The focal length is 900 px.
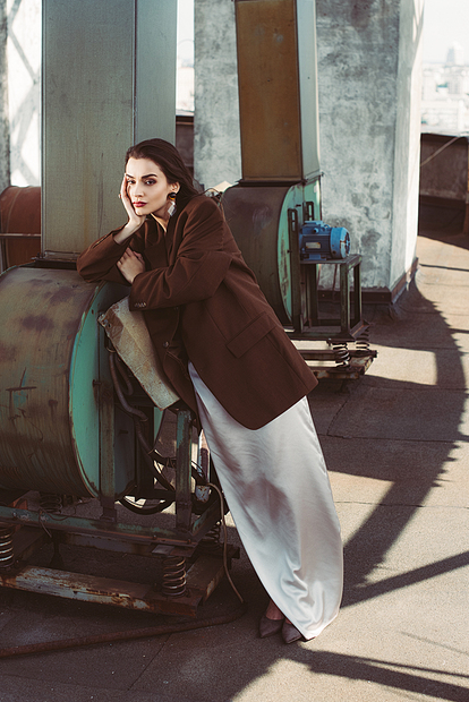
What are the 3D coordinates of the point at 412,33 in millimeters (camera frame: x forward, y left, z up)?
(8839, -1769, 3150)

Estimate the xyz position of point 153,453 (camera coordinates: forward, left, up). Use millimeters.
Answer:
(3603, 322, -408)

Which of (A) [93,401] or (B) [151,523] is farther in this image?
(B) [151,523]

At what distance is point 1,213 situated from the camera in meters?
6.15

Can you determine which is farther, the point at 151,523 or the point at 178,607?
the point at 151,523

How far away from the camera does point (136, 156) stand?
3.21 metres

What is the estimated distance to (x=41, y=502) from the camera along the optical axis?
12.7ft

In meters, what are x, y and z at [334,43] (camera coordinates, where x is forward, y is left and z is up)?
(8.37, -0.94, 2.88)

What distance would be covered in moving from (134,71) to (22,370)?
1242mm

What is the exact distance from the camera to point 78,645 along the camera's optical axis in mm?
3339

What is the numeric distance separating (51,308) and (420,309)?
20.5ft

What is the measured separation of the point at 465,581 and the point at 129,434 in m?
1.52

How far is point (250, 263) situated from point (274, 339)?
2.73 m

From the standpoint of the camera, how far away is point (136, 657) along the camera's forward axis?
3.27 m

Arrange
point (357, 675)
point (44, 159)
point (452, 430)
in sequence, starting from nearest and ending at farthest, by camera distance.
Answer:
point (357, 675) < point (44, 159) < point (452, 430)

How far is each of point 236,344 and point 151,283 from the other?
1.22ft

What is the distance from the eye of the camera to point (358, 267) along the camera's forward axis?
6562mm

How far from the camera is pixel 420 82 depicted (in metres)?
9.74

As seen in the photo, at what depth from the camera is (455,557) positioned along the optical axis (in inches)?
157

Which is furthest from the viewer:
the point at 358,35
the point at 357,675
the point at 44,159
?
the point at 358,35

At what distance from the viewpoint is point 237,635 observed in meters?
3.42

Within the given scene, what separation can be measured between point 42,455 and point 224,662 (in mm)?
991
